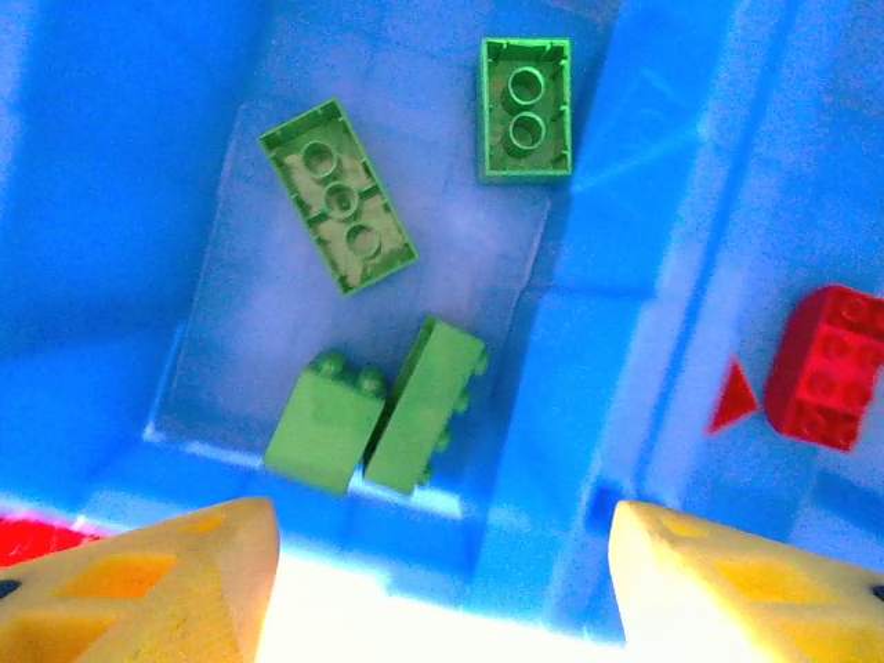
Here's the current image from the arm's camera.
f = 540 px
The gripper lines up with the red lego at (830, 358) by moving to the right.
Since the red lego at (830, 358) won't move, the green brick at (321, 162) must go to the right in the image to meet it.
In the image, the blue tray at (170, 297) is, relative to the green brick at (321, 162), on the left.
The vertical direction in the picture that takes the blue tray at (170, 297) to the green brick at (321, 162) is up.
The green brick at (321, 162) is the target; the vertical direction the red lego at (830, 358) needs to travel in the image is up.
